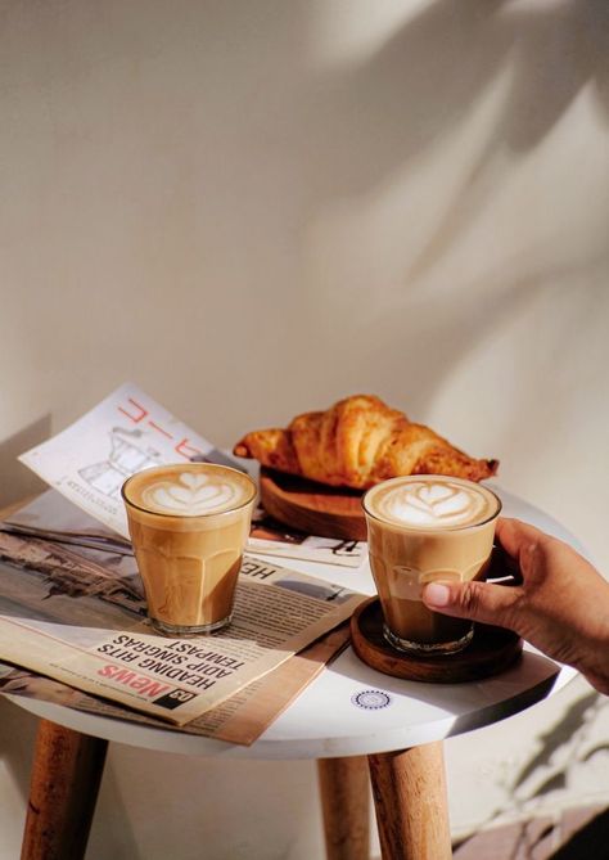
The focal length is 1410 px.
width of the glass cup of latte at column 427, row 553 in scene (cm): 6.7
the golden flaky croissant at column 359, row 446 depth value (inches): 37.9
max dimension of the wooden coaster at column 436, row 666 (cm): 8.9
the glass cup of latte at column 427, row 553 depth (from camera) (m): 0.759
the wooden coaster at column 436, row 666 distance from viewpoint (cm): 75.9
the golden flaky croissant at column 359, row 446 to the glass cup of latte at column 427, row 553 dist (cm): 21.4
